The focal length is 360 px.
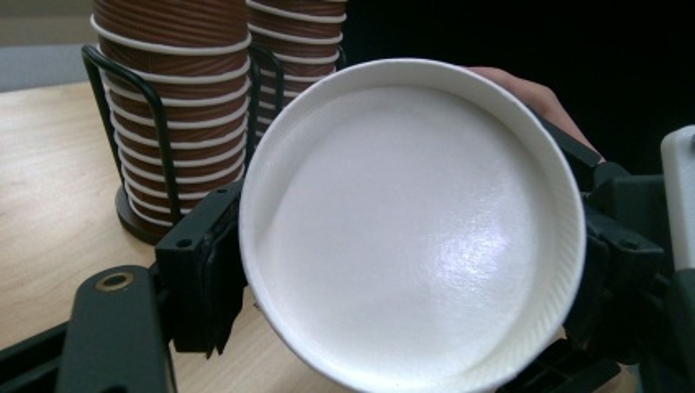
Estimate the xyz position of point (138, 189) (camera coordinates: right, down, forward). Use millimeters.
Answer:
(-145, -5, 245)

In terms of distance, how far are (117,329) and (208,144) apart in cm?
19.1

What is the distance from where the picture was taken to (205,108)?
21.7 cm

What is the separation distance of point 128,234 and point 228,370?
13.5cm

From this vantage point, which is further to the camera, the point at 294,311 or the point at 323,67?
the point at 323,67

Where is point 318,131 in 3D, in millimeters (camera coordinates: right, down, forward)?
(-7, -16, 85)

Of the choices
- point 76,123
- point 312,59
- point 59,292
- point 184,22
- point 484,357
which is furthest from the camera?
point 76,123

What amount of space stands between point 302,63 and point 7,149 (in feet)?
0.900

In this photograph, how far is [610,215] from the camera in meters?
0.101

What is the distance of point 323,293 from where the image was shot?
0.262 feet

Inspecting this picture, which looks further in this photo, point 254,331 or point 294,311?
point 254,331

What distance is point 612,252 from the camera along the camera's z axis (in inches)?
2.80

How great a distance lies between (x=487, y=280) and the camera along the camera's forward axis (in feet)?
0.261

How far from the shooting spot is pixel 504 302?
77 mm

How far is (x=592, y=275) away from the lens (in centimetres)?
7.5

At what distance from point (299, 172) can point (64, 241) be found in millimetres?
252

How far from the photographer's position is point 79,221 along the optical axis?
0.265 metres

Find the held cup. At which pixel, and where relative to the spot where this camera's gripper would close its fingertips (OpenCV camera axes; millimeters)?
(413, 228), offset (6, 0, -29)
